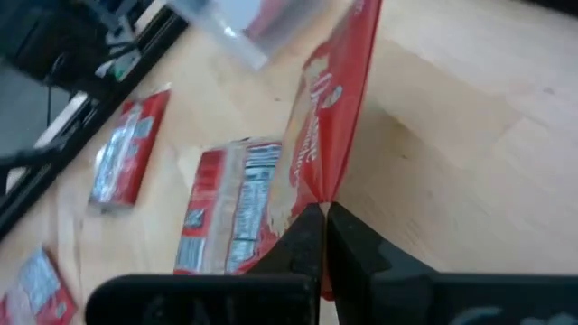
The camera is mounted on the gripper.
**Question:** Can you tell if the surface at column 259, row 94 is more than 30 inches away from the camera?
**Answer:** Nope

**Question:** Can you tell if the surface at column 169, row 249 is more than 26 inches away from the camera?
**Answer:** Nope

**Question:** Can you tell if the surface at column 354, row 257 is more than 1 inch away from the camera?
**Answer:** Yep

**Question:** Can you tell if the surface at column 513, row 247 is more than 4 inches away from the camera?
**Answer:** Yep

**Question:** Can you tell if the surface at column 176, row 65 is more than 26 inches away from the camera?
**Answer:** Nope

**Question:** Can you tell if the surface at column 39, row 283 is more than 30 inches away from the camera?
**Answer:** Nope

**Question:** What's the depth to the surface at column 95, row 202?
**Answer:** 14.8 inches

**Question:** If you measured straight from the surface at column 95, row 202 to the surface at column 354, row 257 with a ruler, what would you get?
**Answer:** 16.1 inches

